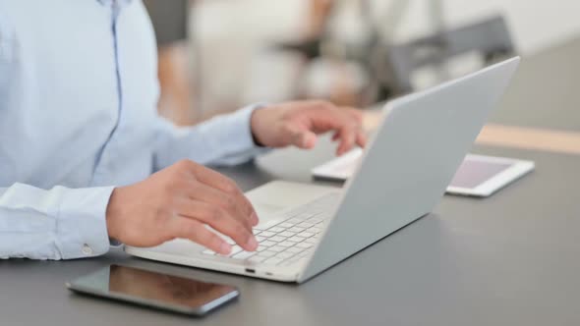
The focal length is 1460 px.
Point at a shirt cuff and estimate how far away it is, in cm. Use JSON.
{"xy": [83, 222], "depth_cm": 131.0}
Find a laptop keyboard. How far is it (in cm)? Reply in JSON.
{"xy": [287, 235], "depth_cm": 133.5}
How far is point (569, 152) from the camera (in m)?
1.720
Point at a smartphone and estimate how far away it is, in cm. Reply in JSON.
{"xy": [154, 289], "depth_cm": 121.4}
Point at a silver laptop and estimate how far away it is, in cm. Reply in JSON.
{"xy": [368, 193], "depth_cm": 122.9}
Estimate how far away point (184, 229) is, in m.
1.245
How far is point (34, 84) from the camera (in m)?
1.496
